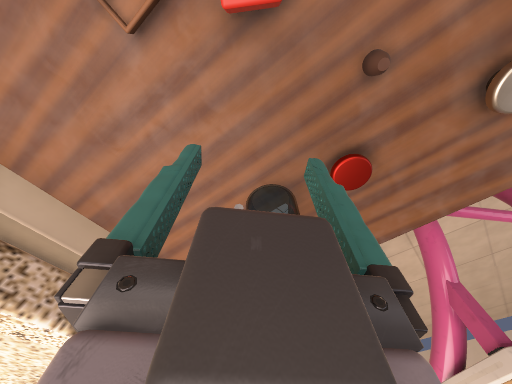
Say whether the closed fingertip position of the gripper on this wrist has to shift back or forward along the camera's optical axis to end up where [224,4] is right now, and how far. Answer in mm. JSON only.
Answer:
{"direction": "forward", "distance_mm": 20}

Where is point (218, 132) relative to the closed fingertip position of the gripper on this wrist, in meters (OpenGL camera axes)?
(-0.049, 0.055, -0.119)

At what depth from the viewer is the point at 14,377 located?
0.408 m

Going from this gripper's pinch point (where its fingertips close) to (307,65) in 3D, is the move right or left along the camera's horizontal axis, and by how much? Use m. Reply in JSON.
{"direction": "right", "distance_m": 0.059}

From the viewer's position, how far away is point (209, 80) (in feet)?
0.824

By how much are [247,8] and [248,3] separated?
0.52 inches

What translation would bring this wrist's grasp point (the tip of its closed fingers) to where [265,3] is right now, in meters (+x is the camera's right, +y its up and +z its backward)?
(0.009, 0.141, -0.022)

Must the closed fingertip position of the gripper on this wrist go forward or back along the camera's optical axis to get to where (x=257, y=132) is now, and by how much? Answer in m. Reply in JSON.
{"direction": "forward", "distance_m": 0.119}

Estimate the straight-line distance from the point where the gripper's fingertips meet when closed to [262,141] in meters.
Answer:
0.134

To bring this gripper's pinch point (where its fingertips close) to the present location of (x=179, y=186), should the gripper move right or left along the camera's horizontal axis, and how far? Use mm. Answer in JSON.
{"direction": "left", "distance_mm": 40}

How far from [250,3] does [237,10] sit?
2.1 centimetres

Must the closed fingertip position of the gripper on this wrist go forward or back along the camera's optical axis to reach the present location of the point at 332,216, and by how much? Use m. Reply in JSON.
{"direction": "back", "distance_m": 0.056}

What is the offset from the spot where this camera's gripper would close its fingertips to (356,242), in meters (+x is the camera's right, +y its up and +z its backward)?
(0.044, -0.045, 0.075)

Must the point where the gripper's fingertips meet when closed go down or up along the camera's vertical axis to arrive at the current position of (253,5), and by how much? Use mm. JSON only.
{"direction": "up", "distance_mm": 141}

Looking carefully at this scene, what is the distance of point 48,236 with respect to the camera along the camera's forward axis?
1.233 ft

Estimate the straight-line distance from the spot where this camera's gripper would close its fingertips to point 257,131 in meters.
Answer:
0.131

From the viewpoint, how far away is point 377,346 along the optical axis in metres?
0.030

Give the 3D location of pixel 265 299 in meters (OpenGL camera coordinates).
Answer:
(0.001, -0.017, -0.033)

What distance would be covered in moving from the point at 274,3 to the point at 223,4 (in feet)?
0.148

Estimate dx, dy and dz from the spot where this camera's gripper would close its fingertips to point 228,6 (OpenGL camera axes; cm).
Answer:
(-2.3, 13.8, -2.1)
